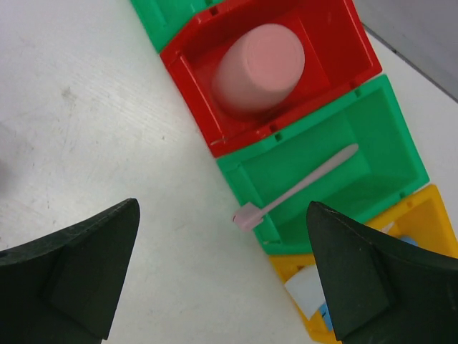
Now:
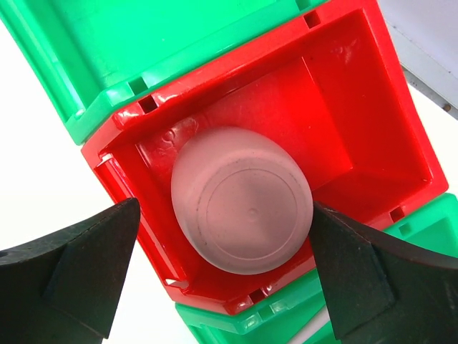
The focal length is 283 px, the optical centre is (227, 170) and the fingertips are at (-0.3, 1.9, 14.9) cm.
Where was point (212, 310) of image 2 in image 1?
[243, 146]
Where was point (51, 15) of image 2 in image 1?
out of view
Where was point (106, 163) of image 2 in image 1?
[179, 59]
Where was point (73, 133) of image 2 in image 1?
[156, 42]
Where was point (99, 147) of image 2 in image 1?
[177, 46]
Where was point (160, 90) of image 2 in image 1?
[221, 4]
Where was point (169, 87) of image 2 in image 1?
[226, 3]
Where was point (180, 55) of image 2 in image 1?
out of view
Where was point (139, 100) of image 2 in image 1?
[209, 8]
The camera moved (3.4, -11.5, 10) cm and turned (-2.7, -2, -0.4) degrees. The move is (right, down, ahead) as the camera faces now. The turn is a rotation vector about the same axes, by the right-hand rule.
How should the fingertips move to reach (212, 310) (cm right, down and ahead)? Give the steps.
Match in image 1: (243, 146)
Lens distortion: small
Without the rotation = (243, 146) rotated by (2.7, 2, 0.4) degrees = (253, 133)
Disparity in y = 133 - 310 = -177 px
Pixels from centre = 133 - 170 = -37 px
Depth = (focal length · move down - pixels from centre · move ahead) / disparity = (283 · (-11.5) - (-37) · 10) / (-177) = (-3254.5 - (-370)) / (-177) = -2884.5 / (-177) = 16.3 cm
Right of the camera = (x - centre x) · depth / focal length = (212 - 227) · 16.3 / 283 = -0.9 cm
Down from the camera = (y - centre y) · depth / focal length = (310 - 170) · 16.3 / 283 = 8.1 cm
Offset = (right, down, depth) - fingertips = (-0.9, 8.1, 16.3) - (-0.3, 1.9, 14.9) = (-0.6, 6.2, 1.4) cm
Between the fingers? no
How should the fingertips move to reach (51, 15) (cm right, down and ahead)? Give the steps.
Match in image 1: out of view, so can't triangulate
Depth by eye ≈ 17.5 cm
Right of the camera ≈ -11.1 cm
Down from the camera ≈ -9.8 cm
Offset = (right, down, depth) - fingertips = (-11.1, -9.8, 17.5) - (-0.3, 1.9, 14.9) = (-10.8, -11.7, 2.6) cm
Between the fingers? no
